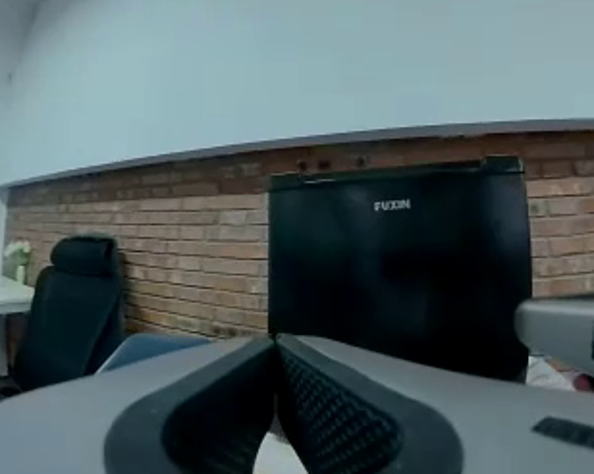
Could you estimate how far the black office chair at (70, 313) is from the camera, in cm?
100.6

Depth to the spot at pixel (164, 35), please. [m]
1.045

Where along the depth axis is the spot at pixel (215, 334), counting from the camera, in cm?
107.5

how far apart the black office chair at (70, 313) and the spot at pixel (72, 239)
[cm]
33.4

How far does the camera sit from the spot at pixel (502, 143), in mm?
809

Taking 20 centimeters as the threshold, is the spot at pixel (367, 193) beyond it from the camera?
Yes

